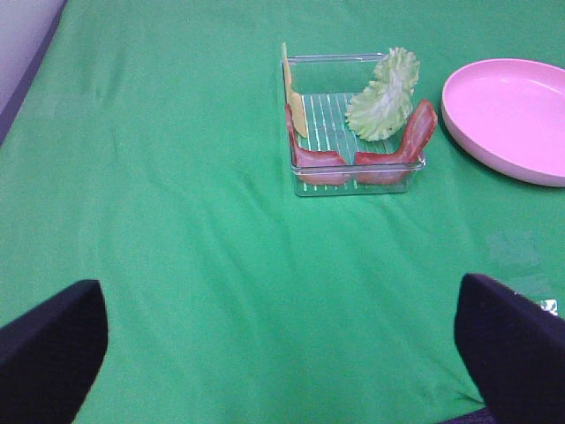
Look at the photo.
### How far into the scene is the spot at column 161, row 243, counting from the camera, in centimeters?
42.2 centimeters

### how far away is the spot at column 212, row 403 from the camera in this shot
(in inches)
13.1 inches

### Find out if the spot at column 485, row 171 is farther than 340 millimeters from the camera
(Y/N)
Y

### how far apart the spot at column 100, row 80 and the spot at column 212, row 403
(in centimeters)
44.1 centimeters

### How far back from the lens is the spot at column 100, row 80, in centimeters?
58.5 centimeters

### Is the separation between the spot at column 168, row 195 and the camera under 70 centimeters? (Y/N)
Y

